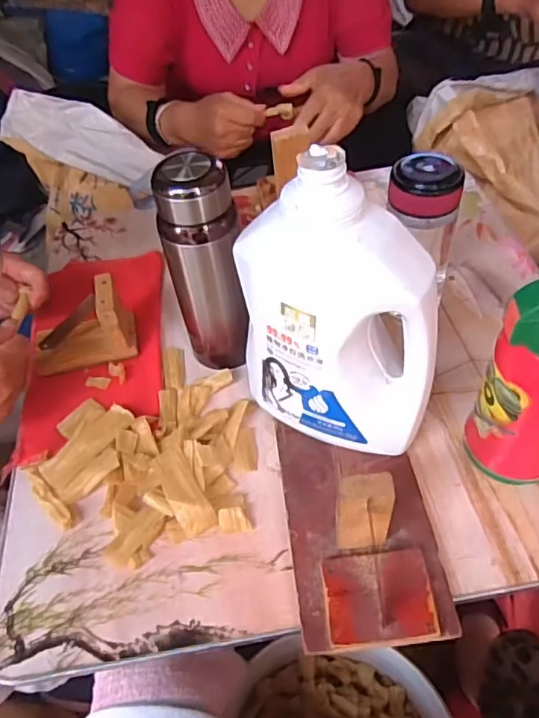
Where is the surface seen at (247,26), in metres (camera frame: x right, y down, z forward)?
(-0.037, -0.556, 0.940)

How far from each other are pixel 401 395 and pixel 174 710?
31.3 centimetres

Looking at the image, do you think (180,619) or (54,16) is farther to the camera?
(54,16)

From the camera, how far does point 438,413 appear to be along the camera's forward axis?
1.835 feet

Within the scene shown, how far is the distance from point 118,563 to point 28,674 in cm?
10.2

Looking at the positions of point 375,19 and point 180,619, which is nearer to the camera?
point 180,619

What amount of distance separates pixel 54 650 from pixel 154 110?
0.754 m

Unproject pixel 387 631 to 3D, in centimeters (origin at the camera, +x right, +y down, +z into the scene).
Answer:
(8.7, 20.0, 41.4)

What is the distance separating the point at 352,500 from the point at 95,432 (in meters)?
0.284

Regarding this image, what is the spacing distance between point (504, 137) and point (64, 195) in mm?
833

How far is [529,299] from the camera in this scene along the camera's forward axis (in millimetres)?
381

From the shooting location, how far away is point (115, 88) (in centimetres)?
94.9

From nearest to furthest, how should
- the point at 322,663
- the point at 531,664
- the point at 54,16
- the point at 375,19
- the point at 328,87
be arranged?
the point at 531,664 < the point at 322,663 < the point at 328,87 < the point at 375,19 < the point at 54,16

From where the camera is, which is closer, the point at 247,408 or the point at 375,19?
the point at 247,408

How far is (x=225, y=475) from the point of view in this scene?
525mm

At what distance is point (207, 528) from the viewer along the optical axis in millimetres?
496

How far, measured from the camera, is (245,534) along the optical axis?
1.618 ft

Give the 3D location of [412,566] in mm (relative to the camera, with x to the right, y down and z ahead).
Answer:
(111, 162, 438)

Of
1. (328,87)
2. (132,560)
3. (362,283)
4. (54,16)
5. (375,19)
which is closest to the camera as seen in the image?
(362,283)

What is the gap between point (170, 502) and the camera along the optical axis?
1.624ft

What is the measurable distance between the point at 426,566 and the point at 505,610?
485 millimetres

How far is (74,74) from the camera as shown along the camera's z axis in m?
1.993

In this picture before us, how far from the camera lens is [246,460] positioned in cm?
53.7
